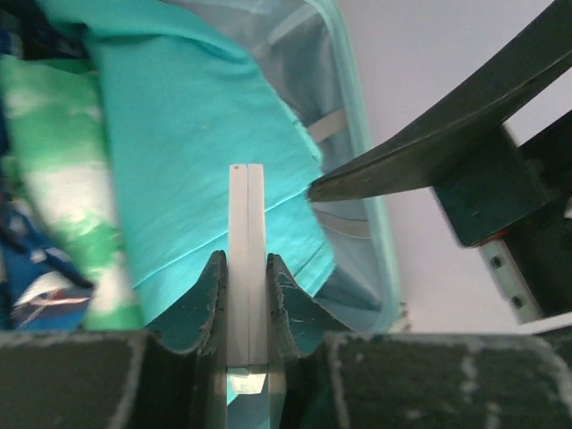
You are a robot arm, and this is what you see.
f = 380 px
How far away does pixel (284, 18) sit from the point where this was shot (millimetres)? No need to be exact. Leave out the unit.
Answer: 453
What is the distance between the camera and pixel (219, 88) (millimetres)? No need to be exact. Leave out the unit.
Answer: 242
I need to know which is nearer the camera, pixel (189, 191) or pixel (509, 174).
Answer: pixel (509, 174)
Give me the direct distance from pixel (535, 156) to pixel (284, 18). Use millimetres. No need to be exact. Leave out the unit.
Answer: 361
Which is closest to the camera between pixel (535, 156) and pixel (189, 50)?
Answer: pixel (535, 156)
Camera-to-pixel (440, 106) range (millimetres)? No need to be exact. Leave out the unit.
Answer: 169
